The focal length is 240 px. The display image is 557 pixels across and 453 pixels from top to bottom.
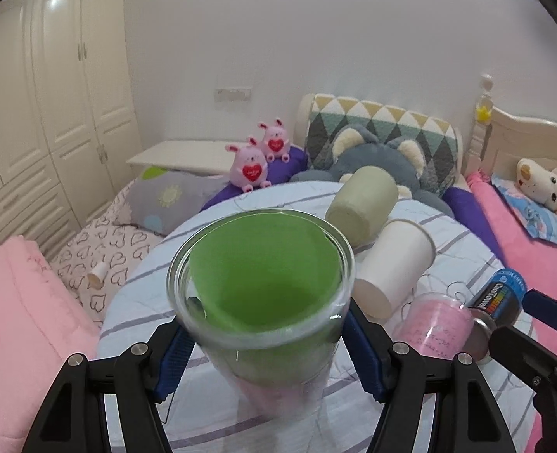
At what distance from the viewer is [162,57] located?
118.0 cm

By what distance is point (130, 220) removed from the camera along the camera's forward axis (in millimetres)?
1028

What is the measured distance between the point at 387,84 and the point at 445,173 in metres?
0.486

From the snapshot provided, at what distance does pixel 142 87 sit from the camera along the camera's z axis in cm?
137.8

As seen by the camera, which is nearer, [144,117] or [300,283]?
[300,283]

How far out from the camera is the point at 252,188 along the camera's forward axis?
0.688 meters

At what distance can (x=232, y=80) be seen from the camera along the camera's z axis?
1169mm

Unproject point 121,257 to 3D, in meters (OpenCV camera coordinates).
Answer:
(-0.683, 0.128, 0.876)

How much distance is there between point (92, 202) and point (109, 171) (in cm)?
27.9

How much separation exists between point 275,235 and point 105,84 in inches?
77.13

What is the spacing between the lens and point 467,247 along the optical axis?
0.295 m

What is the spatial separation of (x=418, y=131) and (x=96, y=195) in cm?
205.5

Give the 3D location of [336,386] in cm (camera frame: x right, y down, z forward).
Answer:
(5.0, 13.3, 16.4)

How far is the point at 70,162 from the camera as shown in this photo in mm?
1130

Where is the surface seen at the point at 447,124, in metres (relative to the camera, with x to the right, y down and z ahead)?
(0.771, -0.473, 0.815)

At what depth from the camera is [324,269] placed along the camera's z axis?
11.0 centimetres

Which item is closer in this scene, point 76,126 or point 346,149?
point 346,149

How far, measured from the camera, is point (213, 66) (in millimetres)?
1141

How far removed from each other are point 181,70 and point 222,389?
1.662 meters

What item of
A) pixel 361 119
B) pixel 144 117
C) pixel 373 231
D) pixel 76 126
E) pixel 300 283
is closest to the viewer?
pixel 300 283

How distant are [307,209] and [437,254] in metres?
0.210

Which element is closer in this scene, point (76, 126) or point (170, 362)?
point (170, 362)

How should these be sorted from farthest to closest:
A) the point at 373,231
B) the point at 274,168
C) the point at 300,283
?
the point at 274,168 > the point at 373,231 > the point at 300,283
